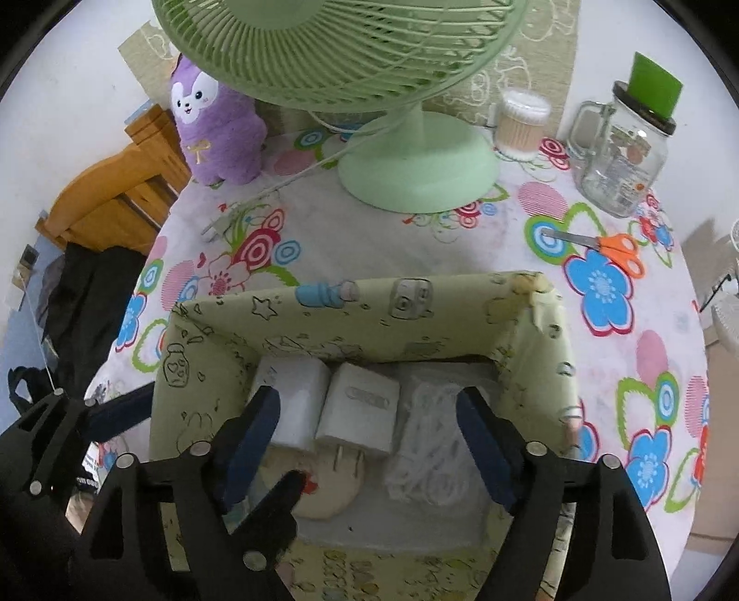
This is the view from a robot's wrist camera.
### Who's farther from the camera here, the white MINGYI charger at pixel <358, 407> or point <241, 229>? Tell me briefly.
That would be point <241, 229>.

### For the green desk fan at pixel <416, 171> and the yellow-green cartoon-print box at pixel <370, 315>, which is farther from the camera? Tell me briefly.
the green desk fan

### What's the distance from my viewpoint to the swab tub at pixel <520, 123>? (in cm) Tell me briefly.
About 21 cm.

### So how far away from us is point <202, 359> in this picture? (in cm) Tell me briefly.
That's 15 cm.

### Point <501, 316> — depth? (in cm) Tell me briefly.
Somewhere near 12 cm.

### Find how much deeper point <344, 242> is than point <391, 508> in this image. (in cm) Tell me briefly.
Just about 9 cm.

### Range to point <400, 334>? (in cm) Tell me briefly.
Roughly 14 cm.

